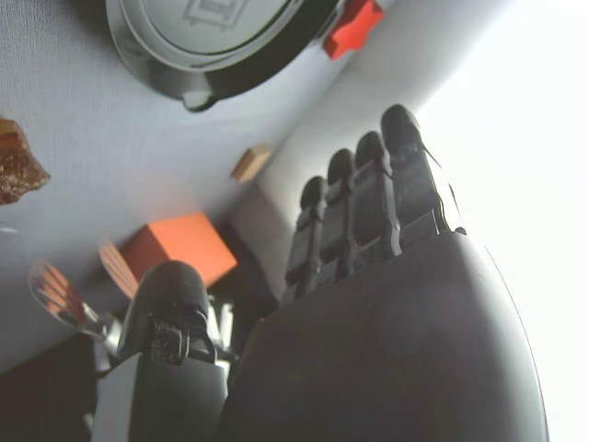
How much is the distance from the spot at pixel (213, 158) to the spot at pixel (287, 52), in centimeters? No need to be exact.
Approximately 15 cm
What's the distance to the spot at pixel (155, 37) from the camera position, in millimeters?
Approximately 168 mm
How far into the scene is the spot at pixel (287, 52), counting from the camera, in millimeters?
Approximately 236 mm
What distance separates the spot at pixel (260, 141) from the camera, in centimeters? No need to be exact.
Approximately 38 cm
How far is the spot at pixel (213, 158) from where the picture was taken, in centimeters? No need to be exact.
Approximately 34 cm
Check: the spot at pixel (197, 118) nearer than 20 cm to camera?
No
